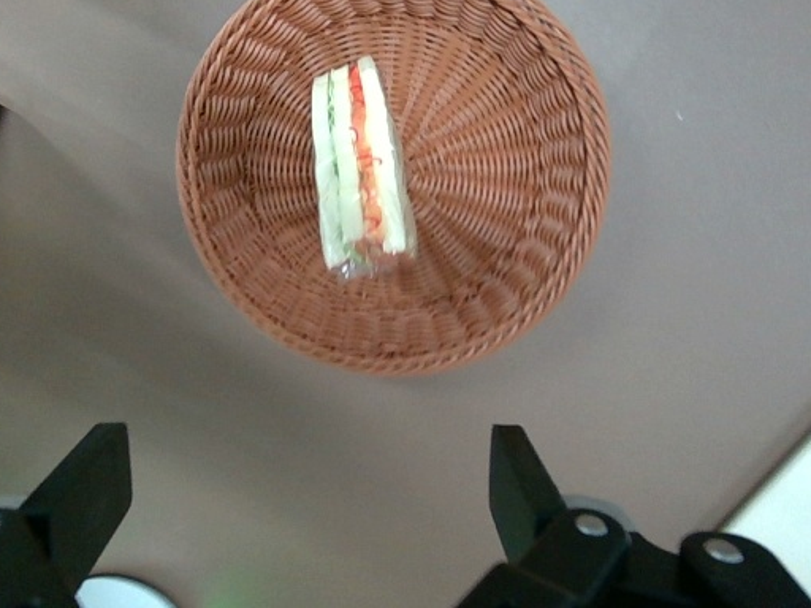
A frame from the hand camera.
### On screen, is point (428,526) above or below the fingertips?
In the picture, point (428,526) is below the fingertips.

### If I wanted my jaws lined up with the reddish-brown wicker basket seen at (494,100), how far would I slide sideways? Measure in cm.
Just about 10.8 cm right.

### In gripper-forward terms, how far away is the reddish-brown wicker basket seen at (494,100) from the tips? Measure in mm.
It's 289 mm.

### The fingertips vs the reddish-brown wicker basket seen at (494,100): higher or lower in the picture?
The fingertips are lower in the picture.

